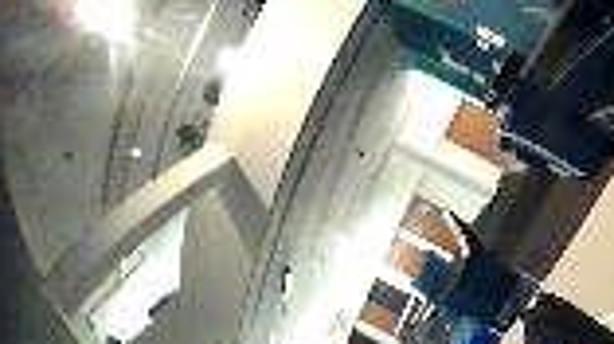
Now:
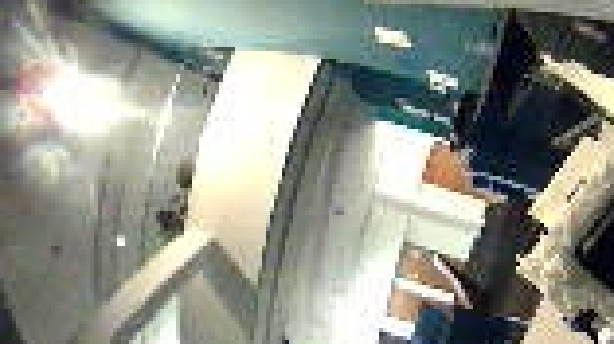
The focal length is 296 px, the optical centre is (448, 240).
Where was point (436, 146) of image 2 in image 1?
[464, 106]
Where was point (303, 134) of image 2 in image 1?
[338, 70]
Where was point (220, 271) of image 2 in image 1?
[235, 190]
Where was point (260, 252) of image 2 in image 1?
[277, 177]
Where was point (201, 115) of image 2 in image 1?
[238, 36]
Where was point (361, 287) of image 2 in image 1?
[365, 232]
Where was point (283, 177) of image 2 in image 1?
[312, 108]
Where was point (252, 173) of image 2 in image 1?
[280, 100]
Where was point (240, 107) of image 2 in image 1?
[275, 36]
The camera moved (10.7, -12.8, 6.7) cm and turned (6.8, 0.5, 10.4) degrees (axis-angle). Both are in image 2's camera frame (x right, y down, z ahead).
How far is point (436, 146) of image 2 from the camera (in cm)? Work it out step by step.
In image 1: (464, 106)
Lens distortion: too large to triangulate
Estimated depth: about 565.4 cm
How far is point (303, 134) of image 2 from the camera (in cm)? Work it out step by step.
In image 1: (338, 70)
Lens distortion: too large to triangulate
Estimated depth: about 332.2 cm
